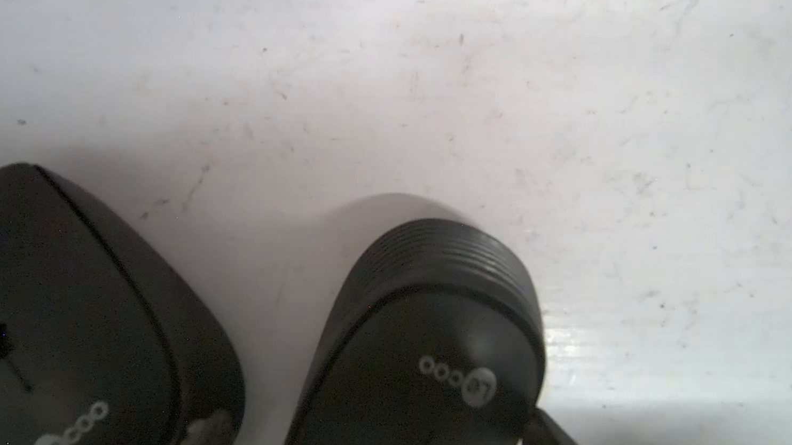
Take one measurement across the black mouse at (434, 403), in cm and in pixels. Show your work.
True span ≈ 5.4 cm
Endpoints: (313, 360), (520, 434)
Apparent span = √((520 - 313)² + (434 - 360)²) = 220 px
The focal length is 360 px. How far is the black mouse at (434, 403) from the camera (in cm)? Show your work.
Depth = focal length × true span / apparent span = 360 × 5.4 / 220 = 8.8 cm
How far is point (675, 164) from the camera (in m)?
0.115
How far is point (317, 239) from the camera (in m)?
0.112
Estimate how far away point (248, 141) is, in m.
0.109
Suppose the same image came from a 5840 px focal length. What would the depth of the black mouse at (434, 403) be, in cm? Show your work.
Depth = focal length × true span / apparent span = 5840 × 5.4 / 220 = 143.3 cm
